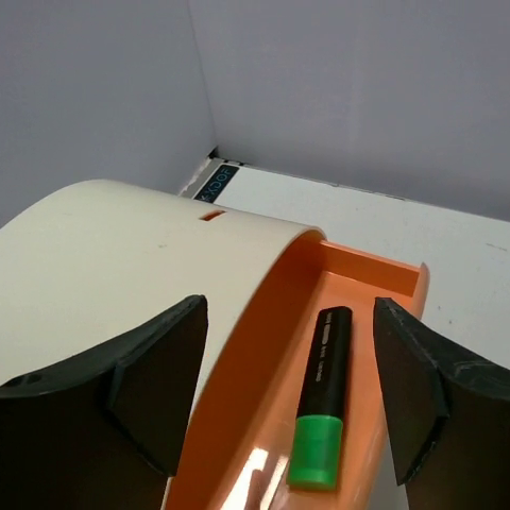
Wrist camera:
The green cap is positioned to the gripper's right.
